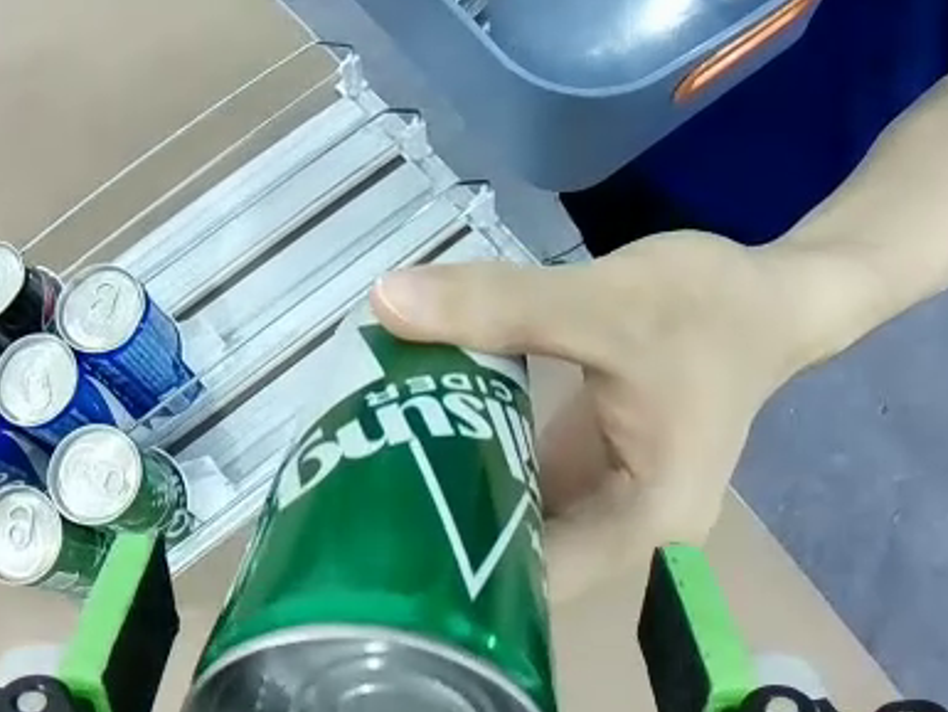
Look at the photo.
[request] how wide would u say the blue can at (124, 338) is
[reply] ~5.1 cm.
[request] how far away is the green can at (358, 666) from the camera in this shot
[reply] ~12.8 cm.
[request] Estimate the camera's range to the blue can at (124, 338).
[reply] ~45.6 cm.
